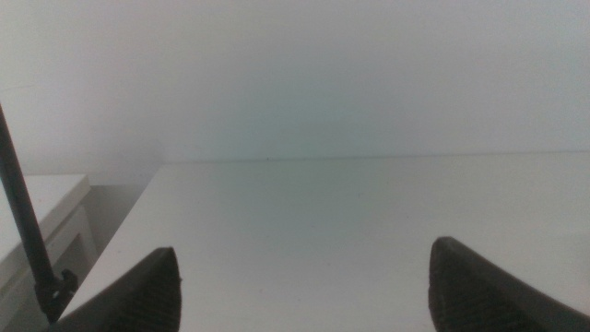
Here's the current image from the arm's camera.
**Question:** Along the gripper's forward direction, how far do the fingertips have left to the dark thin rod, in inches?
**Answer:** 11 inches

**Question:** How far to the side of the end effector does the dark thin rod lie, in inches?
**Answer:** 11 inches left

